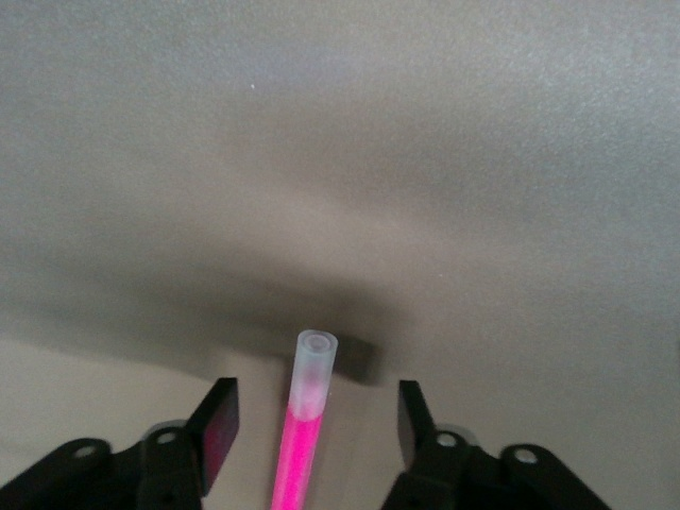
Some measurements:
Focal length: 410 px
nearer the camera, the surface at (286, 80) or the surface at (477, 367): The surface at (286, 80).
more distant: the surface at (482, 146) or the surface at (184, 248): The surface at (184, 248).
the surface at (656, 447) depth: 184 millimeters.
depth at the surface at (624, 258): 144 millimeters.
distance the surface at (286, 80) to the surface at (656, 447): 218 millimeters.
depth of the surface at (114, 120): 130 millimeters.
d(the surface at (114, 120), the surface at (477, 367)): 160 millimeters.
